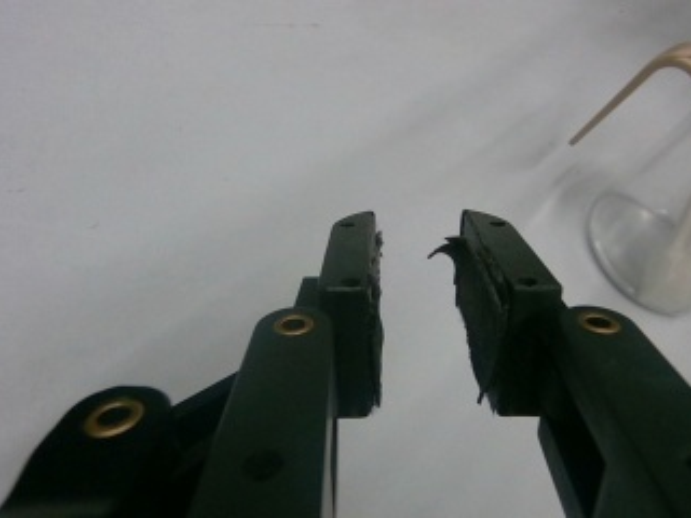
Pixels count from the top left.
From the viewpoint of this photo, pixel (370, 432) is 0.18 m away.
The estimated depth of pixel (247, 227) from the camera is 0.21 m.
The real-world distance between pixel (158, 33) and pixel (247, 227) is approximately 0.12 m.
